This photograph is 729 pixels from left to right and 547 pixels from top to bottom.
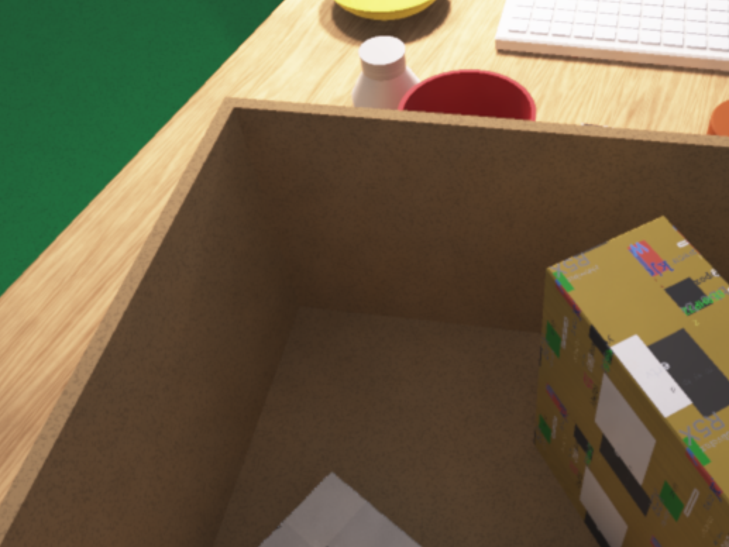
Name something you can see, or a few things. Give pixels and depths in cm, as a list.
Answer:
- keyboard (717, 23): 64.4 cm

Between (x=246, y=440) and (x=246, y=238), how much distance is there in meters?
0.12

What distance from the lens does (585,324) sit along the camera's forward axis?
303 millimetres

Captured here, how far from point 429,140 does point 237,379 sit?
16.8cm

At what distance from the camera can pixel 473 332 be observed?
1.628ft

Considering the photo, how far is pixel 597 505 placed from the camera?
0.38 meters

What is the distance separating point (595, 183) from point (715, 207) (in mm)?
61

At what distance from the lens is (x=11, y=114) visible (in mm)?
2225

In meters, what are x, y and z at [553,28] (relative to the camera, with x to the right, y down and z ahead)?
(0.163, -0.212, 0.662)

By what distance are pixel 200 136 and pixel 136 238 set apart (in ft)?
0.36

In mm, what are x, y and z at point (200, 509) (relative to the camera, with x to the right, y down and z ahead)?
(-81, 119, 415)

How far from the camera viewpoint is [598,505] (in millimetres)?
377

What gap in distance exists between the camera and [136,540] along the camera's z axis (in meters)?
0.36

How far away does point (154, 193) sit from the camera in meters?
0.62

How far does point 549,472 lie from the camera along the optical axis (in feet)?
1.41
